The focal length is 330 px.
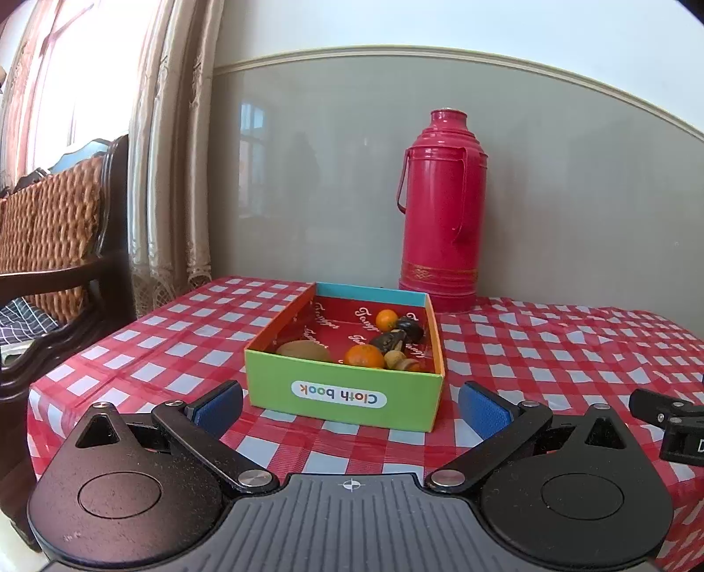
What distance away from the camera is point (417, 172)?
525 mm

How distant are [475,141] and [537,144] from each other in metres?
0.218

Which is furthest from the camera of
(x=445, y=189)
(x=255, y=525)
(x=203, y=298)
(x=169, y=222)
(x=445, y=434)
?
(x=169, y=222)

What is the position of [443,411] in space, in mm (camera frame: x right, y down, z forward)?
(86, 101, 289)

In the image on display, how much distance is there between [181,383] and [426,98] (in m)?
0.687

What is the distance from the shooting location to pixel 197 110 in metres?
0.602

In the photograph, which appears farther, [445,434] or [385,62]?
[385,62]

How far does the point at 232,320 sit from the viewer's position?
476mm

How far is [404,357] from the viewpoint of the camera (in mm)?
349

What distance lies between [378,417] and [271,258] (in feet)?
1.892

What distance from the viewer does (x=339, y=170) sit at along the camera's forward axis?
2.216ft

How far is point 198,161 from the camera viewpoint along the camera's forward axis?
25.55 inches

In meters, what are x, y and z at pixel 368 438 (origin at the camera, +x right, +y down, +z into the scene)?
(0.013, 0.110, 0.253)

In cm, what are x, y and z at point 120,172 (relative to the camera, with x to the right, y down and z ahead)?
(-60.2, -33.9, 64.7)

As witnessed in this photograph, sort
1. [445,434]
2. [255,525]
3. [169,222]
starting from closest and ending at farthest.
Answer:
[255,525] < [445,434] < [169,222]

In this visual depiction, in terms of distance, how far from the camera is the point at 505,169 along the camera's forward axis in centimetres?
60.6

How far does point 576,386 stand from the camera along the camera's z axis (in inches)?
12.66

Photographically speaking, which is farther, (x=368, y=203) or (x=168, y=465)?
(x=368, y=203)

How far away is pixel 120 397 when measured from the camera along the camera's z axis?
0.856 feet

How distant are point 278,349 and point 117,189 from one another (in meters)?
0.717

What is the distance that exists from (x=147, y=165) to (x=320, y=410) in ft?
2.225

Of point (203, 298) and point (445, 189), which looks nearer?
point (445, 189)

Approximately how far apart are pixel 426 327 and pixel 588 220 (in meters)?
0.515
